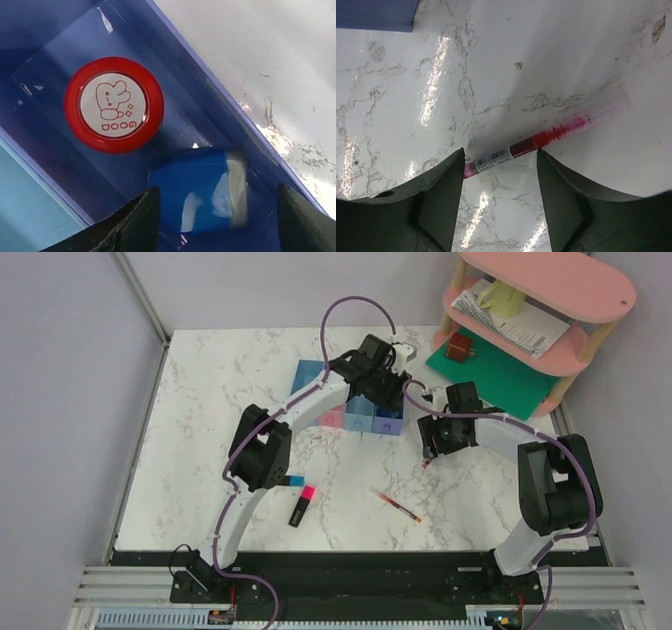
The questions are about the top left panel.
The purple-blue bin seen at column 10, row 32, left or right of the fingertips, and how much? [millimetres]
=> It's 87 millimetres left.
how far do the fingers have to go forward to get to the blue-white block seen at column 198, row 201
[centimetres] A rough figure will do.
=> About 1 centimetre.
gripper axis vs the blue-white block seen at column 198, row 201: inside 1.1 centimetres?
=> No.
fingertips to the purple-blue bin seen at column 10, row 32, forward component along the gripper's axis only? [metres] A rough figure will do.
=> It's 0.05 metres.
